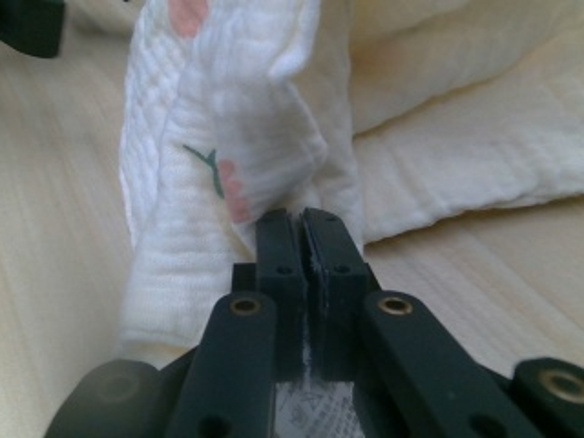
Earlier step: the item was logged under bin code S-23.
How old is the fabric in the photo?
The photo can't tell me how old it is.
I need to know: is the surface at (61, 104) nearer the camera than the cloth at (239, 137) is? (yes/no)
No.
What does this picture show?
A black robot gripper is at a cream-colored cloth with a pink flower print, which lies on a light wood-grain surface.
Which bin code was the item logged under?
Bin code S-23
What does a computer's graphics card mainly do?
It renders images for the display.
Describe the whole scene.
A pale, crinkled cloth with pink flowers and a green stem lies bunched up on a light surface with a wood grain. The dark jaws of a gripper reach in from the bottom and are close together at the cloth. Part of another dark object shows in the top left corner.
